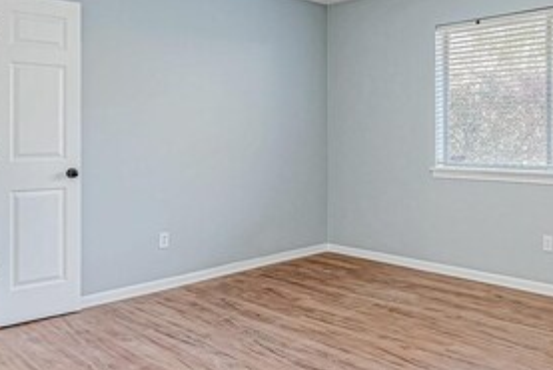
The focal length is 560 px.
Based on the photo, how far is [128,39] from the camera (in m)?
4.44

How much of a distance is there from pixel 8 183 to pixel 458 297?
10.6 ft

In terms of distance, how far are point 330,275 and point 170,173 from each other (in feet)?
5.29

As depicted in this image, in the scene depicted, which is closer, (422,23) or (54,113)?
(54,113)

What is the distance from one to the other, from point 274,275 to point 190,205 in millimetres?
956

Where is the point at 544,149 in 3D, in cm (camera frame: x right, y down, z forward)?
(210, -28, 413)

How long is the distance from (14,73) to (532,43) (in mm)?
3732

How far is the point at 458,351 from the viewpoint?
10.5 ft

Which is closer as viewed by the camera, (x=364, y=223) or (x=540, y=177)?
(x=540, y=177)

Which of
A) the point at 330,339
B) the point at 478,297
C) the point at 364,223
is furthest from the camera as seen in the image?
the point at 364,223

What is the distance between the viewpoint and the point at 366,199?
18.2 feet

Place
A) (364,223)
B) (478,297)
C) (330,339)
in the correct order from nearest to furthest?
(330,339), (478,297), (364,223)

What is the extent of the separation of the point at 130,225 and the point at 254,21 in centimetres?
211

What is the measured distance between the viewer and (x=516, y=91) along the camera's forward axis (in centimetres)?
429

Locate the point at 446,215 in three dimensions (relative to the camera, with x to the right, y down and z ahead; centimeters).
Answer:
(151, 25, 482)

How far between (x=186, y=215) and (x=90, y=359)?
65.4 inches

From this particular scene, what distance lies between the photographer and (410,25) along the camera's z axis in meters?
4.98

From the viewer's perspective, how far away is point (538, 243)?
417 cm

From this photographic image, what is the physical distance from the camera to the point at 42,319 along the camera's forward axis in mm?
4142

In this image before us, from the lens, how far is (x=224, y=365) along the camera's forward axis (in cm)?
323

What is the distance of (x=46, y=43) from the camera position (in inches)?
158

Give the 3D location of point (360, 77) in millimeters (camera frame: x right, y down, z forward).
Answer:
(861, -1087, 5484)
